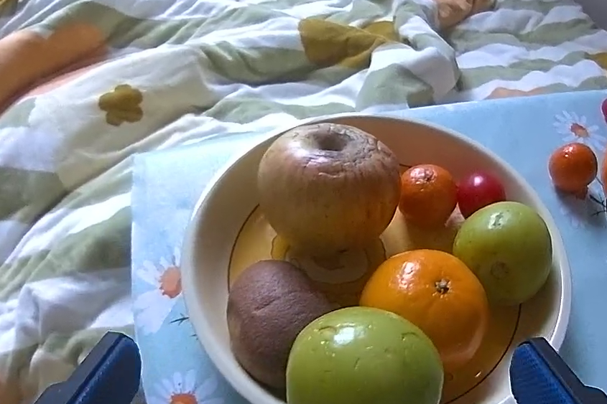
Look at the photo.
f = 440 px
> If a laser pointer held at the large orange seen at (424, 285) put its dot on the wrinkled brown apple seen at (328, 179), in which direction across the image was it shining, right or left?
left
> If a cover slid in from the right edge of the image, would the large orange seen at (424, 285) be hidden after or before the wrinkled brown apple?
before
